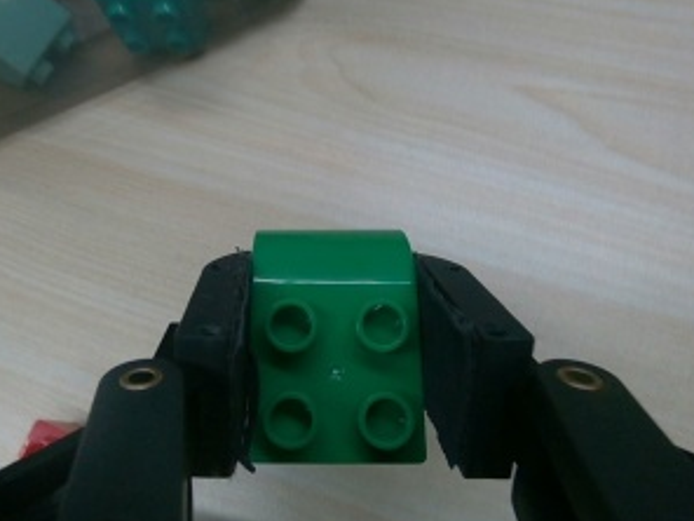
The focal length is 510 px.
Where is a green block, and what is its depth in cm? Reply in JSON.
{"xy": [334, 313], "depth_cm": 9.4}
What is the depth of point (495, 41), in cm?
19.1
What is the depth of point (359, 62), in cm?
19.4
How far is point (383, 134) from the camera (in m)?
0.182
